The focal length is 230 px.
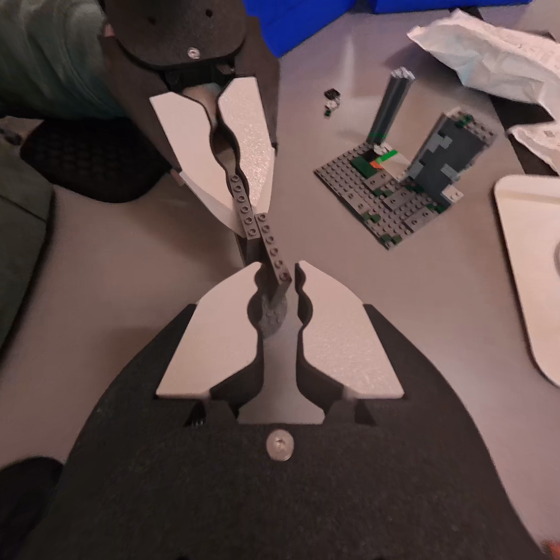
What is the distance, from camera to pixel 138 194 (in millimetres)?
271

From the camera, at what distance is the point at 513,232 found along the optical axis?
24.2 cm

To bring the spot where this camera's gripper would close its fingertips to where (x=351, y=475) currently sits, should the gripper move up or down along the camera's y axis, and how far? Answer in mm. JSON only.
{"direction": "down", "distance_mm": 46}

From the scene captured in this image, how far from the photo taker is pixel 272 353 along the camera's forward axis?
0.693 feet

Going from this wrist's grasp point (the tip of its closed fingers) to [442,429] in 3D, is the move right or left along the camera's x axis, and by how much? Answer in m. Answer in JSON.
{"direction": "right", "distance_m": 0.038}

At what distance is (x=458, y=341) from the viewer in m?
0.211

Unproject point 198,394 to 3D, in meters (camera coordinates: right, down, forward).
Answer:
(-0.022, 0.031, 0.063)

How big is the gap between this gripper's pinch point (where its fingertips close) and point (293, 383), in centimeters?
11.4

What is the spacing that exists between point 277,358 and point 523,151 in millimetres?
381

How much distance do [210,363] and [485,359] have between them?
0.245 metres

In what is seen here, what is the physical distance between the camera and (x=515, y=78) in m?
0.277

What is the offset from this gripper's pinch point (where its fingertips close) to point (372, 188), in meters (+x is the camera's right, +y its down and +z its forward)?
(0.104, -0.094, 0.118)

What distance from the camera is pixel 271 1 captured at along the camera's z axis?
28.7cm

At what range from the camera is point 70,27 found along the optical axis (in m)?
0.188

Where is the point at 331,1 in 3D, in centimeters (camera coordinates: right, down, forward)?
(7.8, -42.2, 35.6)

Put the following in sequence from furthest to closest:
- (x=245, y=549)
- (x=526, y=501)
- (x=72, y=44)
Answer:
(x=72, y=44)
(x=526, y=501)
(x=245, y=549)

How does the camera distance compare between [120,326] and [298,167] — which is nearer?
[120,326]

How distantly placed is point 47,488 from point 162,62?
0.947 ft

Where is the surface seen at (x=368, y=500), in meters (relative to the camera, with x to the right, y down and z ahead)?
(0.016, 0.040, 0.042)

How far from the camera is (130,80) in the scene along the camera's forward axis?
0.129 m

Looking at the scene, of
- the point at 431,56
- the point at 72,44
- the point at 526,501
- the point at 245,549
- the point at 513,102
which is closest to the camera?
the point at 245,549

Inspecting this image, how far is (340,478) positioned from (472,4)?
2.224 feet

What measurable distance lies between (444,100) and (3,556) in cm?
60.7

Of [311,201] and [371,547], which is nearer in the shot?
[371,547]

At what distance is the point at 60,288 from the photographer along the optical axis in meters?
0.237

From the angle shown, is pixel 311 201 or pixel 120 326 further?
pixel 311 201

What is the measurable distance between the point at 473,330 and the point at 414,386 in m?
0.204
